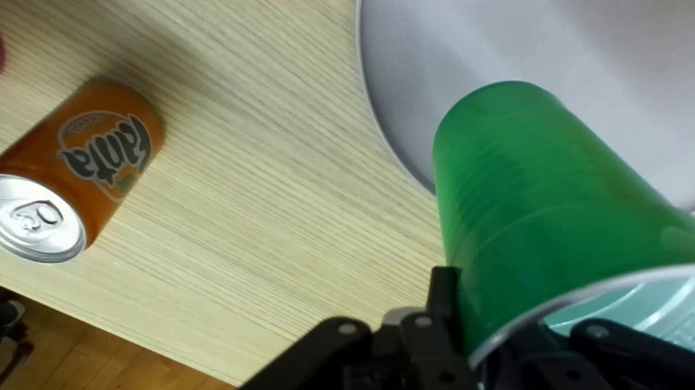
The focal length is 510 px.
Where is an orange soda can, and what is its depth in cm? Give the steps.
Pixel: (48, 193)
Endpoints: (33, 127), (109, 218)
Span in pixels = sqrt((109 - 33)**2 + (218 - 127)**2) = 119 px
True span ~ 5.6 cm
Depth = focal length * true span / span in pixels = 510 * 5.6 / 119 = 24.0 cm
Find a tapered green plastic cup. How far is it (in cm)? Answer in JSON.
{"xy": [574, 249], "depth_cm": 12.0}
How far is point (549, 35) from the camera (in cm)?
26.5
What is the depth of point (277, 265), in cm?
38.8
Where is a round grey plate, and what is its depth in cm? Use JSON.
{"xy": [673, 74], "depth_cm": 27.3}
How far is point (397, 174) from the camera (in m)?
0.330
